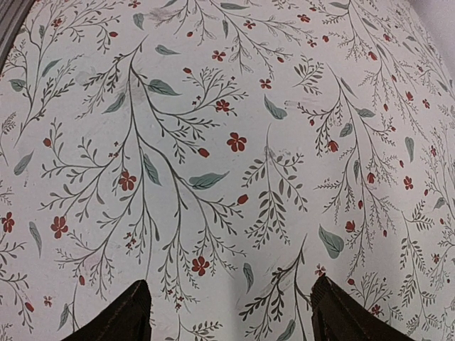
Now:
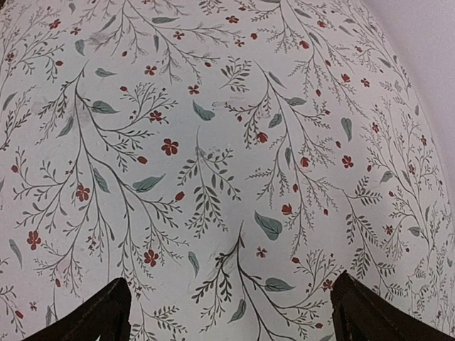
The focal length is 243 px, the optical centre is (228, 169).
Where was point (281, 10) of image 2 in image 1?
[349, 17]
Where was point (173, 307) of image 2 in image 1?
[216, 323]
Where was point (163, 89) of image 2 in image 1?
[233, 77]
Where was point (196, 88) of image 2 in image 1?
[268, 82]
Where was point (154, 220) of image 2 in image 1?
[210, 223]
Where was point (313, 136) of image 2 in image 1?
[380, 152]
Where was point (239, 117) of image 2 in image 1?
[311, 121]
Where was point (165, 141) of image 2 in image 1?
[231, 134]
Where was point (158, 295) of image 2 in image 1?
[201, 308]
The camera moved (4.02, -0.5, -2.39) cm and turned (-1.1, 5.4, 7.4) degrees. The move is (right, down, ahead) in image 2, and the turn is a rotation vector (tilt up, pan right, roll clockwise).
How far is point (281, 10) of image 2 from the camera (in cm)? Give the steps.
Same point in image 1: (349, 17)
Lens distortion: too large to triangulate
Estimated depth ≈ 30.8 cm
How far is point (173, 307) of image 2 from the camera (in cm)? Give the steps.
Same point in image 1: (216, 323)
Lens distortion: too large to triangulate
Estimated depth ≈ 19.2 cm
